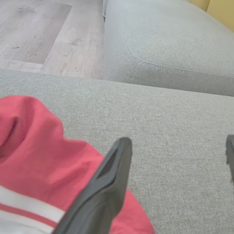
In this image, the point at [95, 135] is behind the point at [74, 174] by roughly 0.081m.
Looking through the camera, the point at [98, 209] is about 0.076m away.
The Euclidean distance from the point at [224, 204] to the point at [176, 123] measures 0.125m.
